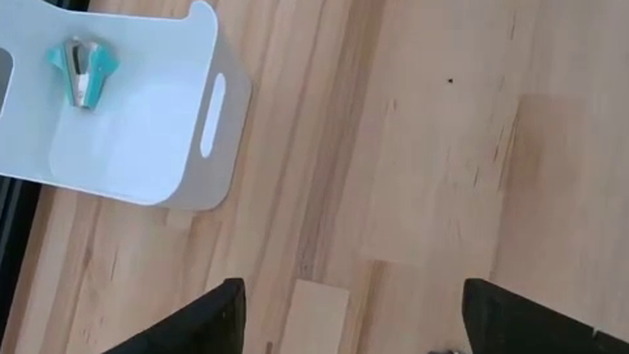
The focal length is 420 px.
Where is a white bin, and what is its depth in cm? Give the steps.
Location: (144, 150)
Opposite edges: (82, 191), (119, 15)
Span in the image = √((119 - 82)² + (191 - 15)²) = 180 px
Physical span ≈ 14.9 cm
Distance from the camera = focal length × physical span / span in the image = 420 × 14.9 / 180 = 34.8 cm
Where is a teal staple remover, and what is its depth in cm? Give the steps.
Location: (86, 62)
Opposite edges: (66, 81), (114, 57)
Span in the image = √((114 - 66)² + (81 - 57)²) = 54 px
Physical span ≈ 4.7 cm
Distance from the camera = focal length × physical span / span in the image = 420 × 4.7 / 54 = 36.6 cm
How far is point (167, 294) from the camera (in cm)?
34.2
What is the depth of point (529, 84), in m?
0.30
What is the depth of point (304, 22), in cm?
34.3
